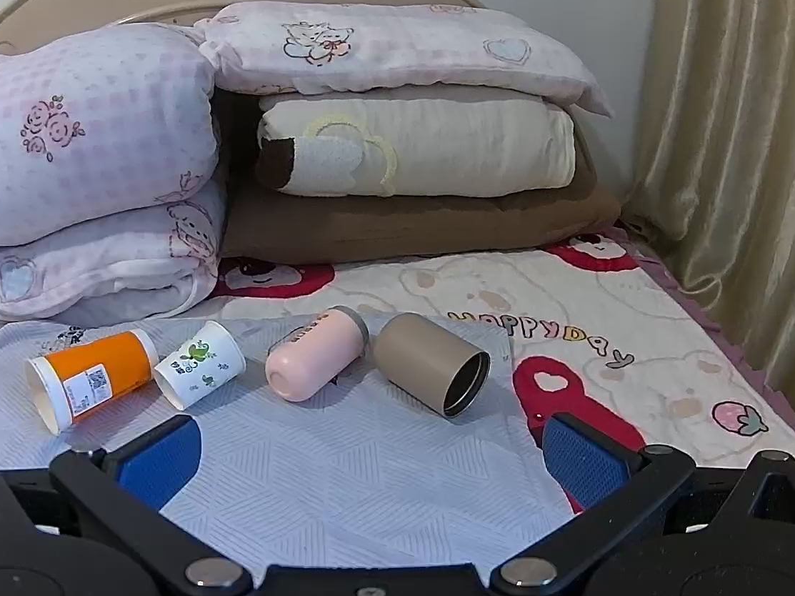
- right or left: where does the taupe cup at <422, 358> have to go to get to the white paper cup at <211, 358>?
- Left
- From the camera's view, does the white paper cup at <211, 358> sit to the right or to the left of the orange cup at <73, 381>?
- Right
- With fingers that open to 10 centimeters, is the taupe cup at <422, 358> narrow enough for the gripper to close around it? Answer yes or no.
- Yes
